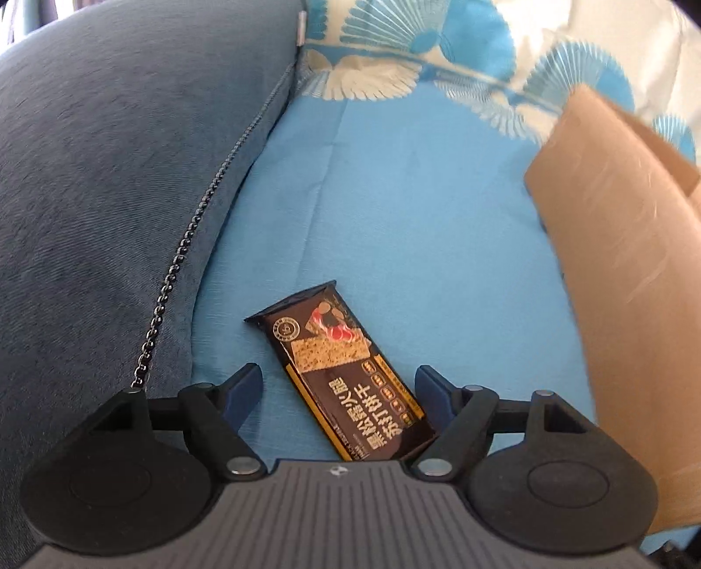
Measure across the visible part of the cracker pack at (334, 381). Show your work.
Real span ≈ 4.3 cm
Endpoints: (304, 402), (379, 351)
Apparent span = √((379 - 304)² + (402 - 351)²) = 91 px
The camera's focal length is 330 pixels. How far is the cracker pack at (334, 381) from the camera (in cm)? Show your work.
Depth = focal length × real span / apparent span = 330 × 4.3 / 91 = 15.6 cm
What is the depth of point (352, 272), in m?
0.204
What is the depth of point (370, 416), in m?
0.137
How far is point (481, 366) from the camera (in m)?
0.177
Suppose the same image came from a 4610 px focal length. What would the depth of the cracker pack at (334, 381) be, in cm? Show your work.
Depth = focal length × real span / apparent span = 4610 × 4.3 / 91 = 217.8 cm
